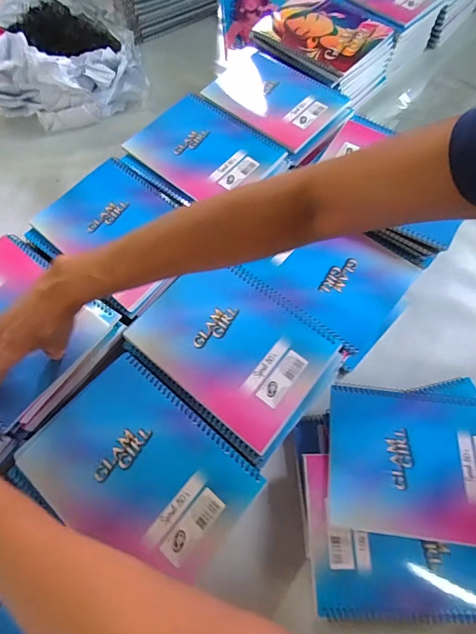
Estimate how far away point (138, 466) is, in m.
0.373
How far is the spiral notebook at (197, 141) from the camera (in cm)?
57.2
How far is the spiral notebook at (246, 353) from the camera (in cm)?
44.1
